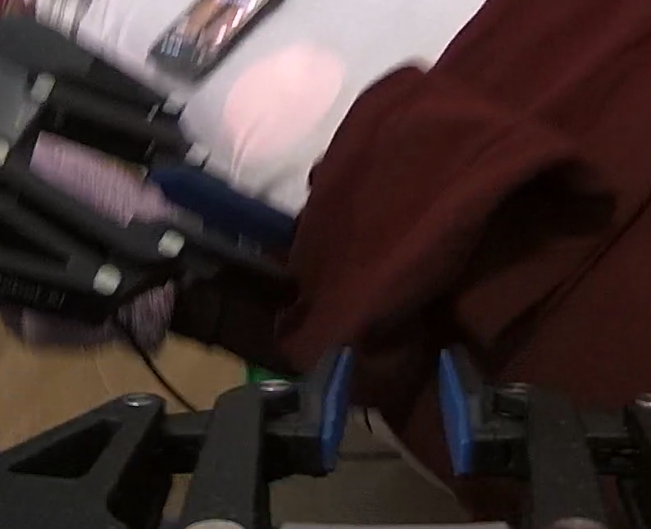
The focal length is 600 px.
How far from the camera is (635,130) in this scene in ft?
0.612

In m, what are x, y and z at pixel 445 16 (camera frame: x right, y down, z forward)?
(0.055, -0.117, 0.270)

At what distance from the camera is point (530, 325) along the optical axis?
0.179 meters

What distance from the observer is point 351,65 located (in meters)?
0.282

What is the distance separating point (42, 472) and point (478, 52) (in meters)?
0.216

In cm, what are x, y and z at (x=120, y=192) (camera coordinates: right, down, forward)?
(-7.6, -2.5, 21.6)

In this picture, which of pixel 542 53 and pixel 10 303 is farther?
pixel 542 53

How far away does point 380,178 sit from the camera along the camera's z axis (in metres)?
0.211

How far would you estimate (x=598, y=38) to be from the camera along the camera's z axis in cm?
20.9

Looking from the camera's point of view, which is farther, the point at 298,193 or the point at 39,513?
the point at 298,193

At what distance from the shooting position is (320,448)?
9.4 centimetres

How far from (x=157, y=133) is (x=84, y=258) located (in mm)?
69

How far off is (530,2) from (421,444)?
18.3 cm

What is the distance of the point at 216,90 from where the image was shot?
0.324 m

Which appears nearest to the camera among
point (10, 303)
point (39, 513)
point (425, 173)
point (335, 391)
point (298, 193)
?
point (39, 513)

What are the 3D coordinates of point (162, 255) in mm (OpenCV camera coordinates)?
(-53, -2, 197)

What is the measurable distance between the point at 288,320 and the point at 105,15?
36.9cm

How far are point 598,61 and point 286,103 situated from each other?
148mm

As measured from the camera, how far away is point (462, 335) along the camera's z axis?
0.185 m

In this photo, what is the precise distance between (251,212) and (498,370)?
0.357ft

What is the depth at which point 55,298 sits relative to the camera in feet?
0.567

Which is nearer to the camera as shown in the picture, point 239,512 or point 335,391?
point 239,512

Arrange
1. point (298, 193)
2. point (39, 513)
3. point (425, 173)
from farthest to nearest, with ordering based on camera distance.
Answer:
point (298, 193) → point (425, 173) → point (39, 513)
